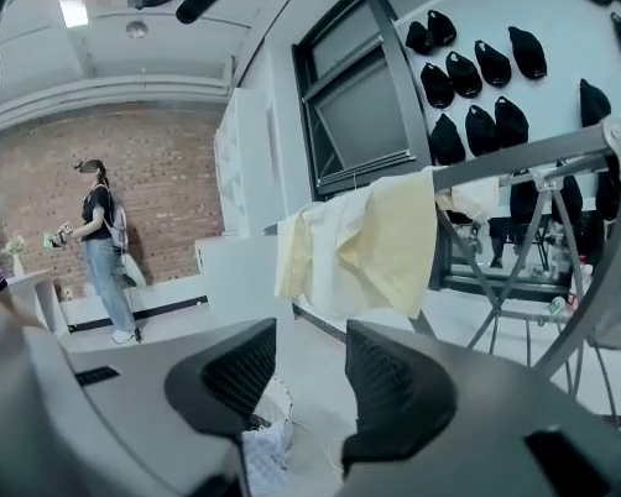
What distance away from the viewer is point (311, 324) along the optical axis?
145.5 cm

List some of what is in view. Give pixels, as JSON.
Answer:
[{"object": "person", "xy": [105, 247]}]

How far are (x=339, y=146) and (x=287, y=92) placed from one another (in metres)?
0.681

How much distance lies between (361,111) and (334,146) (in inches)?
16.26

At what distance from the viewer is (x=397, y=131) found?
104.4 centimetres

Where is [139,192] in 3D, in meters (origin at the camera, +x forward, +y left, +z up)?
(1.574, 1.908, 0.580)

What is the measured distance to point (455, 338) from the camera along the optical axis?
0.602 meters

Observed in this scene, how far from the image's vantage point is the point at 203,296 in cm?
209.3

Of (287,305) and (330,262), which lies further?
(287,305)

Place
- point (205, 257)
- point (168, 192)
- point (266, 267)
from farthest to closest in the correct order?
1. point (168, 192)
2. point (266, 267)
3. point (205, 257)

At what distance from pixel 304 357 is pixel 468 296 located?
0.985m

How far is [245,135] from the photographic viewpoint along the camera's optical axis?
1175 millimetres

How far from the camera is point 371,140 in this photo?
1225mm

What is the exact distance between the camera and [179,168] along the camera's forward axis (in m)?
1.803

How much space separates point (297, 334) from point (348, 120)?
173.3 cm

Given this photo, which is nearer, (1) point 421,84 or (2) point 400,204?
(2) point 400,204

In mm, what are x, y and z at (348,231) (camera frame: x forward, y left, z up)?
(229, -47, 21)

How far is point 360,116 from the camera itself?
1.188 m
